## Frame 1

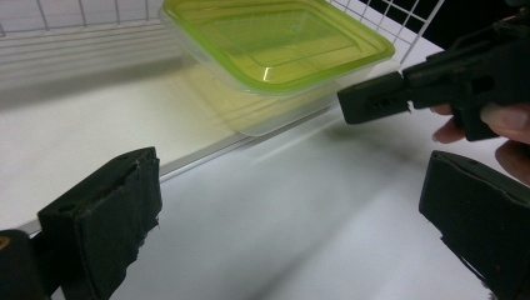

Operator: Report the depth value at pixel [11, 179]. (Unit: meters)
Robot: About 0.125 m from the camera.
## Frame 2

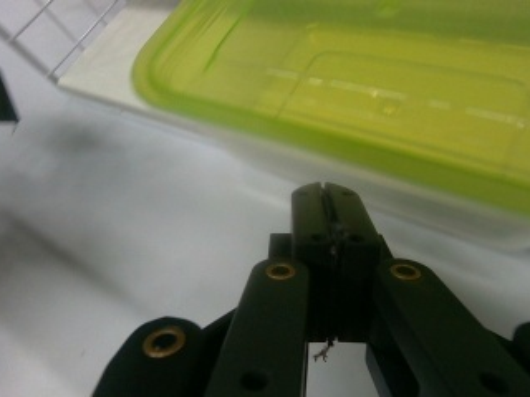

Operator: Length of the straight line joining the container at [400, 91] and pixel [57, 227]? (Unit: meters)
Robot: roughly 0.182 m
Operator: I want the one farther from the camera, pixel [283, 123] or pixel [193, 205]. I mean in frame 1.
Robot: Pixel [283, 123].
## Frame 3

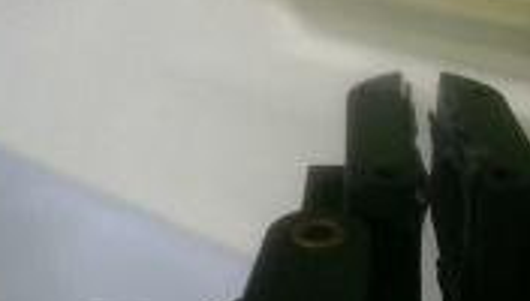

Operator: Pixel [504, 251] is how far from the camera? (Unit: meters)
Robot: Depth: 0.075 m.
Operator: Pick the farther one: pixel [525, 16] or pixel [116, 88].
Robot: Pixel [116, 88], I'd say.
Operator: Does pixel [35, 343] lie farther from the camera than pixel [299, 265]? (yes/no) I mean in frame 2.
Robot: Yes.
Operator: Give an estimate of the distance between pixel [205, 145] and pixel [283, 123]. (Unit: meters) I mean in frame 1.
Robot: Around 0.068 m, point to point.
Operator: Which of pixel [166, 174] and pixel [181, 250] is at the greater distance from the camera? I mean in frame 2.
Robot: Pixel [166, 174] is further away.
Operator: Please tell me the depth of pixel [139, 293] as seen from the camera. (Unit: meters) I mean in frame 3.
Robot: 0.162 m.
